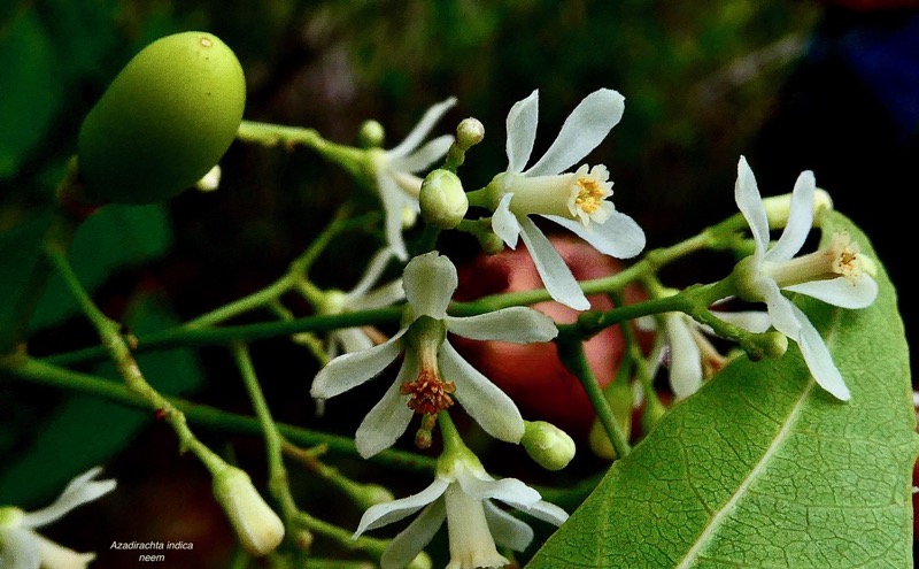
For the white flower located at x=434, y=362, the width is 1.0 cm.
The Euclidean distance from the white flower petal located at x=506, y=325 to the white flower located at x=434, y=362 measures 0.5 cm.
